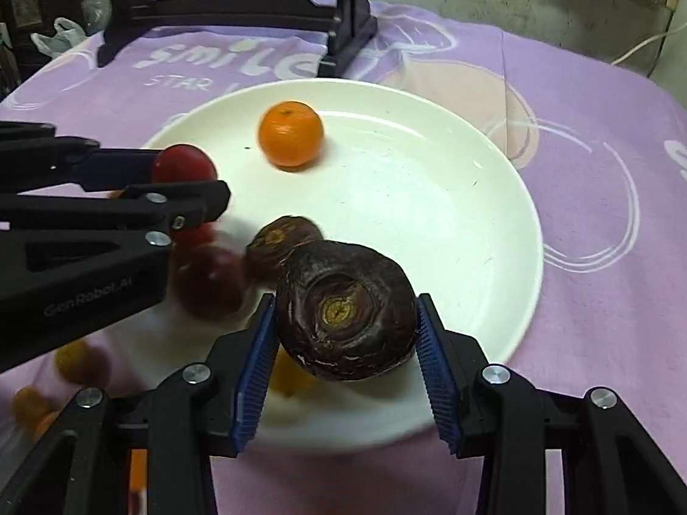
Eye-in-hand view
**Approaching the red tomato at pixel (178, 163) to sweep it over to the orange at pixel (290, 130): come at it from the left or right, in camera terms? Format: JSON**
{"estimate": "left"}

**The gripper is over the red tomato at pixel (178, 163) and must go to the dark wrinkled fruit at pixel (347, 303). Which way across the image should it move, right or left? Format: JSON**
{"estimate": "right"}

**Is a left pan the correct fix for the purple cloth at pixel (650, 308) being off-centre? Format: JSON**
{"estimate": "no"}

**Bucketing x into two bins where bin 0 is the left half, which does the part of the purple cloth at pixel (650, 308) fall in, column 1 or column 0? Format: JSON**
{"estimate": "column 1"}

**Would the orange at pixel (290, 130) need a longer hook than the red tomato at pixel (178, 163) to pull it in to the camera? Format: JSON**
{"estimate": "yes"}

